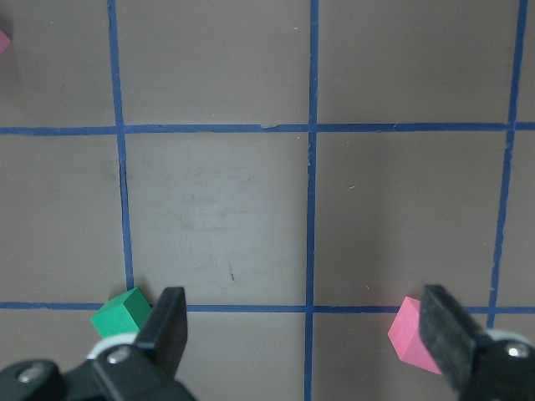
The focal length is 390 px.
Still short of the green cube at (125, 313) after the jaws advance 200 mm straight ahead? -> Yes
alignment move for the green cube at (125, 313), in mm? -> Left by 199 mm, down by 163 mm
